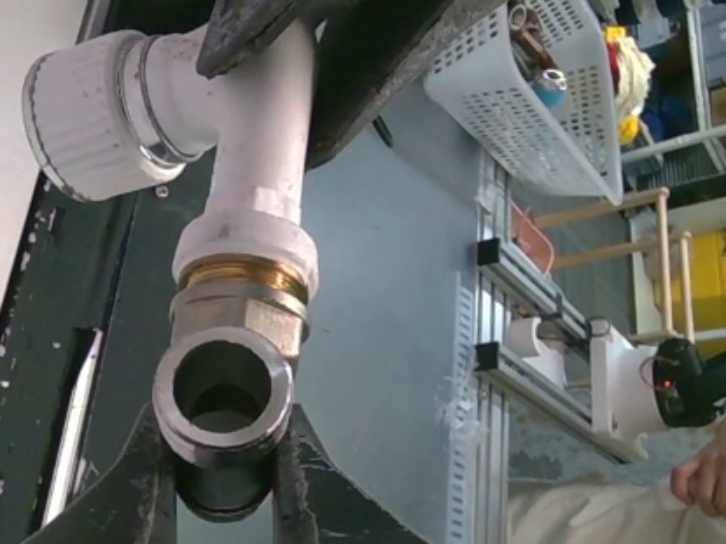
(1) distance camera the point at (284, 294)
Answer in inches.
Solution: 5.1in
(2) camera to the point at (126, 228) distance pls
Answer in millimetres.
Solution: 449mm
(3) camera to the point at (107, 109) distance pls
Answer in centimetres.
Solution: 15.7cm
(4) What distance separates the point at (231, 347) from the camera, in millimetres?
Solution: 110mm
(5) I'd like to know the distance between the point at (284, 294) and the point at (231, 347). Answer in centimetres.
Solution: 2.2cm
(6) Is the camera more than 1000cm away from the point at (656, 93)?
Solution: no
